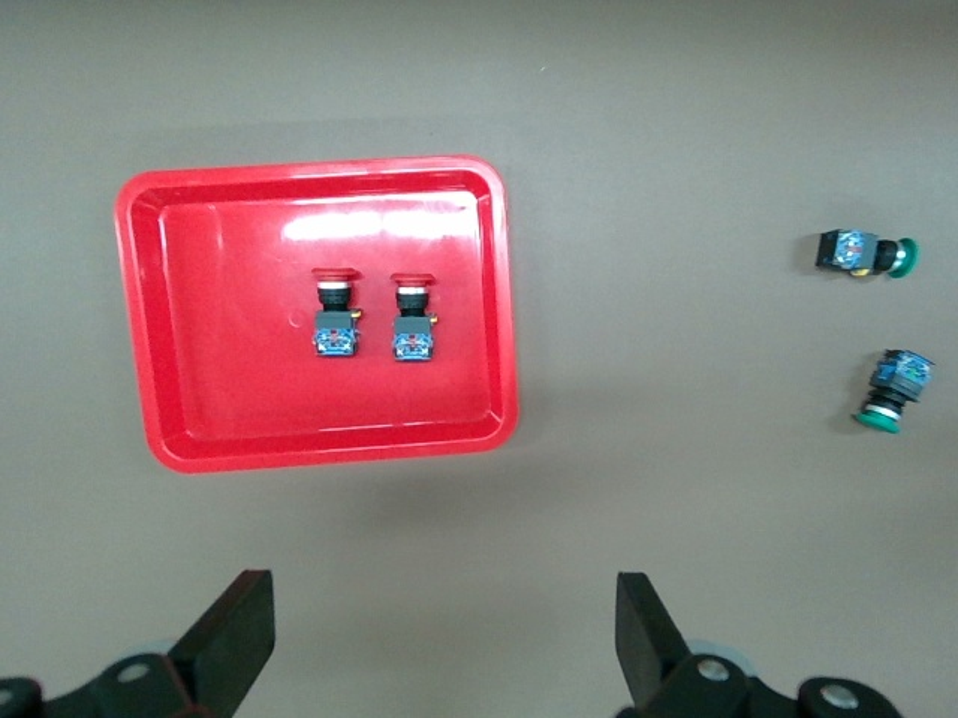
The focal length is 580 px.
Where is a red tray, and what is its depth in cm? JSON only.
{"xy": [220, 246], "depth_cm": 52.0}
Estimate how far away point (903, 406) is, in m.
0.557
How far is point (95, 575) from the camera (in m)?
0.552
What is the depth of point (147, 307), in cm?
50.1
